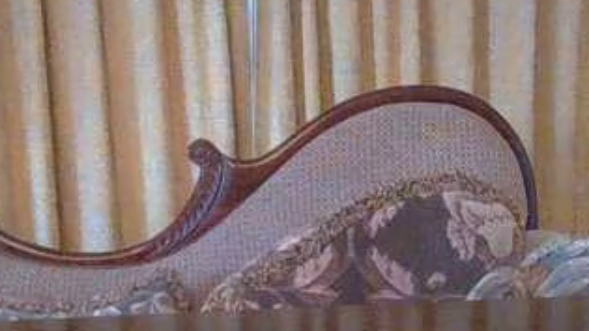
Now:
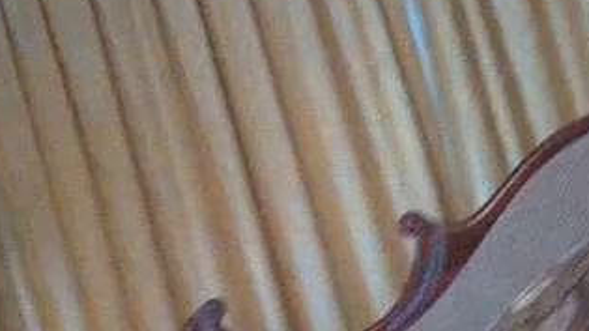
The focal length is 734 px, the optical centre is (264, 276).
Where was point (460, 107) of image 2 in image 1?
[274, 59]
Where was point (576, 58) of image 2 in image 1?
[386, 44]
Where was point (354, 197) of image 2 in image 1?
[152, 120]
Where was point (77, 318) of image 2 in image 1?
out of view
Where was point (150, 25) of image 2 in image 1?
out of view
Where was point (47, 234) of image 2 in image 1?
out of view
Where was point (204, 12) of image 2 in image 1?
out of view
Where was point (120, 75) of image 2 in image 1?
out of view
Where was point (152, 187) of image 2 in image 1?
out of view
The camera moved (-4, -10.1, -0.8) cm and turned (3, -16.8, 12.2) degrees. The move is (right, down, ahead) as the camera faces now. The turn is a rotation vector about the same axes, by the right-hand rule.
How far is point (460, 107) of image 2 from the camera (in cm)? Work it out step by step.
In image 1: (274, 59)
Lens distortion: small
Corrected for the turn = (274, 59) rotated by (-3, 16.8, -12.2) degrees = (449, 72)
Disparity in y = 72 - 107 = -35 px
Pixels from centre = 72 - 276 = -204 px
Depth = (focal length * move down - pixels from centre * move ahead) / disparity = (734 * (-10.1) - (-204) * (-0.8)) / (-35) = (-7413.4 - 163.2) / (-35) = -7576.6 / (-35) = 216.5 cm
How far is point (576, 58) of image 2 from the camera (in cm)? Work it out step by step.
In image 1: (386, 44)
Lens distortion: small
Corrected for the turn = (386, 44) rotated by (-3, 16.8, -12.2) degrees = (566, 22)
Disparity in y = 22 - 58 = -36 px
Pixels from centre = 22 - 276 = -254 px
Depth = (focal length * move down - pixels from centre * move ahead) / disparity = (734 * (-10.1) - (-254) * (-0.8)) / (-36) = (-7413.4 - 203.2) / (-36) = -7616.6 / (-36) = 211.6 cm
